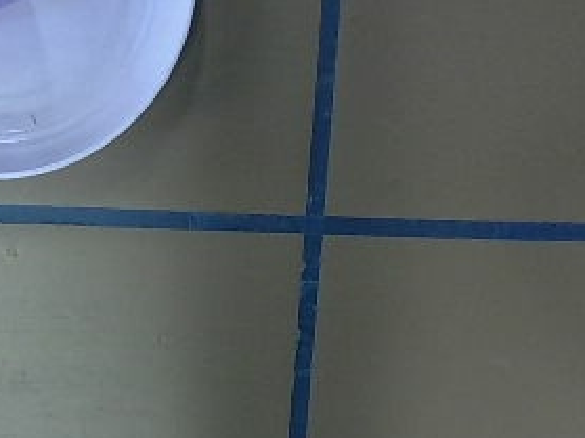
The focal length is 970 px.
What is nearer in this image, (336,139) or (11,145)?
(11,145)

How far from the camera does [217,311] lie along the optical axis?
518 millimetres

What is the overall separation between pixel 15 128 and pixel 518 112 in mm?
263

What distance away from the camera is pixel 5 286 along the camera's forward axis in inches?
19.49

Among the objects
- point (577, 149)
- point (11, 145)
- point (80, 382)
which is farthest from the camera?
point (577, 149)

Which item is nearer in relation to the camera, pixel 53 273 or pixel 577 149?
pixel 53 273

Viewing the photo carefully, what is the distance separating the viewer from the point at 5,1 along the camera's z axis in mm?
455

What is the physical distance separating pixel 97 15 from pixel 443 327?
0.248 meters

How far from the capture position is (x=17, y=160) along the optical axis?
18.49 inches

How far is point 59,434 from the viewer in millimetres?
510

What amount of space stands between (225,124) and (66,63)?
87 millimetres

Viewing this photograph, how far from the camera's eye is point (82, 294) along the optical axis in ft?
1.652

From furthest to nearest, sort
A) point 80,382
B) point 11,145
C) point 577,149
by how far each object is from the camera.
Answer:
point 577,149 → point 80,382 → point 11,145

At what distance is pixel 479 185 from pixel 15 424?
28.0 centimetres

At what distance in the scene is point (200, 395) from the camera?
522 mm

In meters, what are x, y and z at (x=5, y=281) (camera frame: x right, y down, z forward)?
(-0.150, 0.032, 0.495)

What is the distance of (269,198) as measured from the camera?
51.6cm

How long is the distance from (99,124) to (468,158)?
0.196m

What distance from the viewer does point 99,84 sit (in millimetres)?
484

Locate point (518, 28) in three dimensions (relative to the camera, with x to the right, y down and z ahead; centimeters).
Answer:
(11.5, -9.8, 53.0)

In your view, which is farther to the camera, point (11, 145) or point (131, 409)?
point (131, 409)

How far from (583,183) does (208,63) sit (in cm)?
21.2

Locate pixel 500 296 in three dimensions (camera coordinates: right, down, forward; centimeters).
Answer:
(11.2, 4.3, 54.7)
